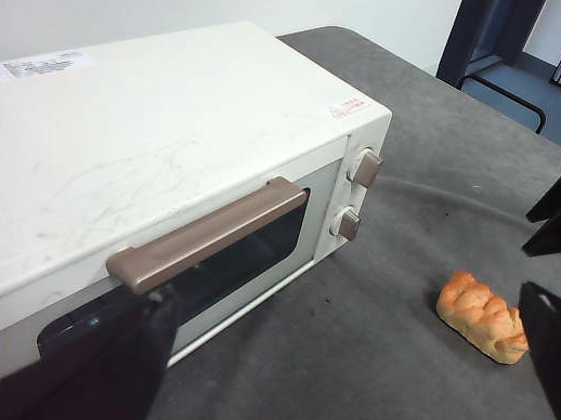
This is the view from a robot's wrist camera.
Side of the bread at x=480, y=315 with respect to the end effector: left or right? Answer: right
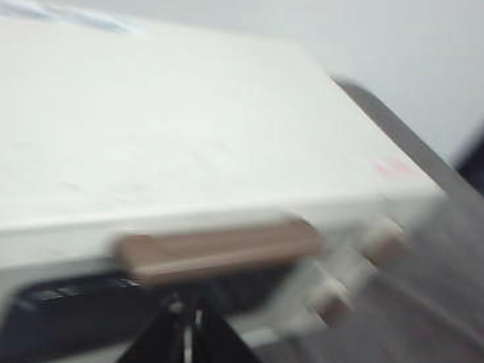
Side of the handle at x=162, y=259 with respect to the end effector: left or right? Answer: left
